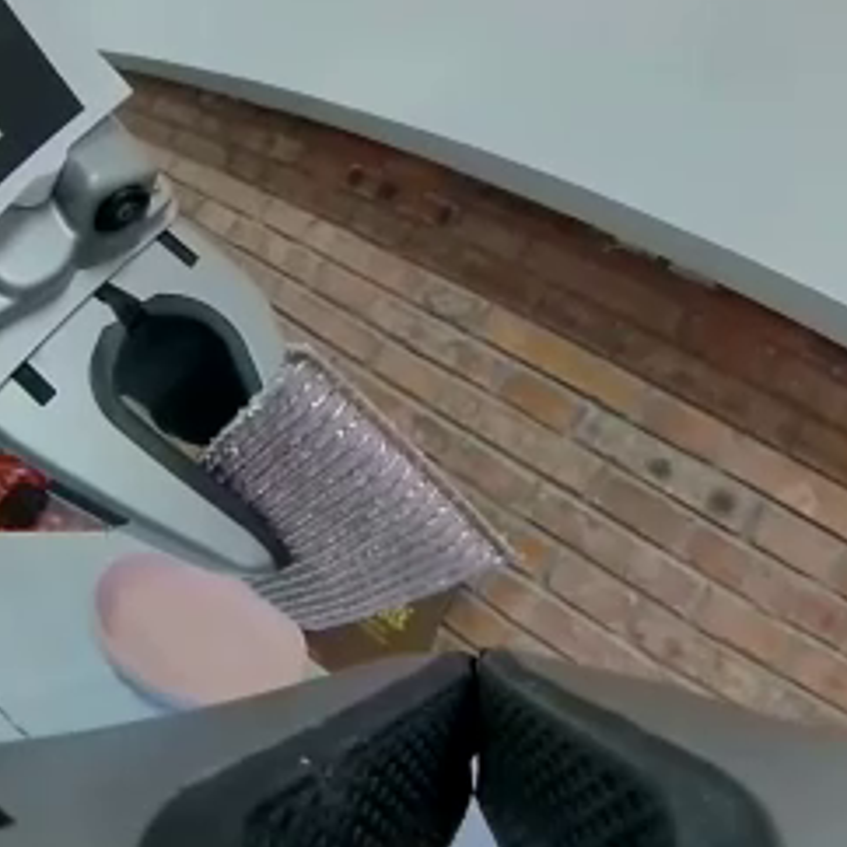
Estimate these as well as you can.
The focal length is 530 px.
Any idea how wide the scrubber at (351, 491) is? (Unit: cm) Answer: 7.9 centimetres
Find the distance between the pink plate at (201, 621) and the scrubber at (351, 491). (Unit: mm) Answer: 556 millimetres
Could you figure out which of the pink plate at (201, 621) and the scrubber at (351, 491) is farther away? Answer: The pink plate
